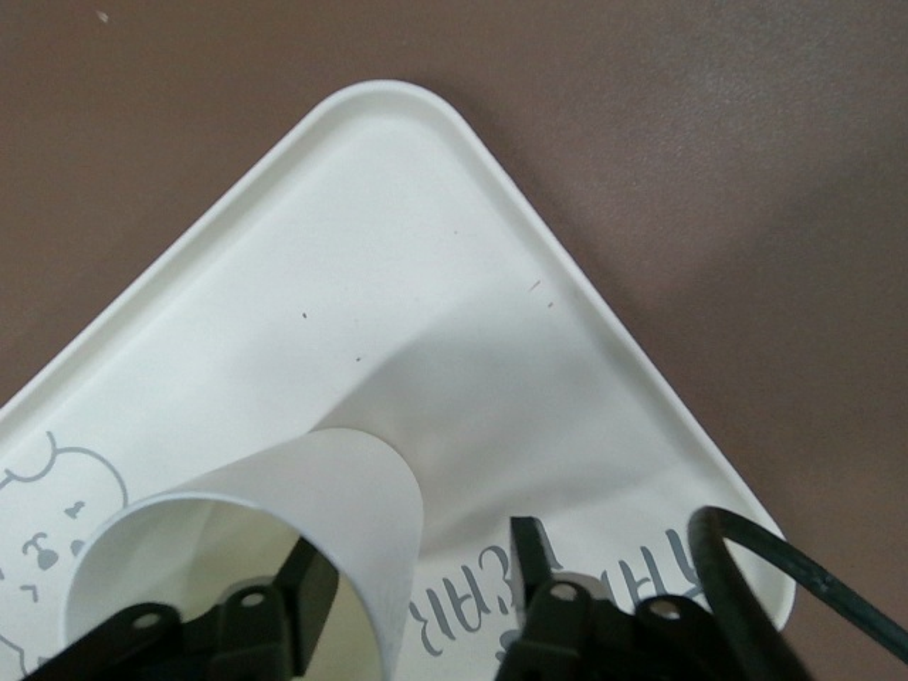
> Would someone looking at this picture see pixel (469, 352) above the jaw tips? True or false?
True.
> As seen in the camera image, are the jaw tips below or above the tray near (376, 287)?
Below.
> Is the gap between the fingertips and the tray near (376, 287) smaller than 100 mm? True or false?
True.
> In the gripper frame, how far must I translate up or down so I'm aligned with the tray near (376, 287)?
Up: 75 mm.
